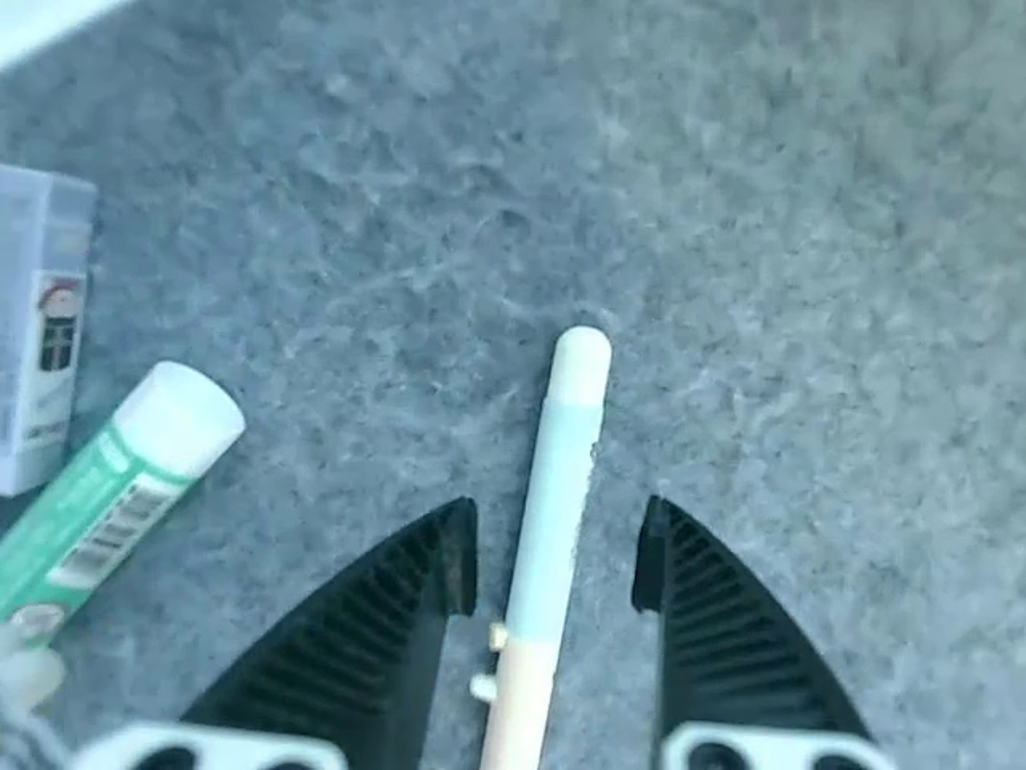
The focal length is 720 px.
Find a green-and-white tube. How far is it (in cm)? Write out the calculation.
Location: (113, 483)
Opposite edges: (67, 463), (145, 535)
Apparent span = √((145 - 67)² + (535 - 463)²) = 106 px
True span ≈ 2.0 cm
Depth = focal length · true span / apparent span = 720 · 2.0 / 106 = 13.6 cm
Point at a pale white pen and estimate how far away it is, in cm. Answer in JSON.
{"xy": [553, 483], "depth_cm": 15.0}
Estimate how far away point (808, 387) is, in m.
0.157
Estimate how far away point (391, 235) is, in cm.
15.1
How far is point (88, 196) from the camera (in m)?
0.146
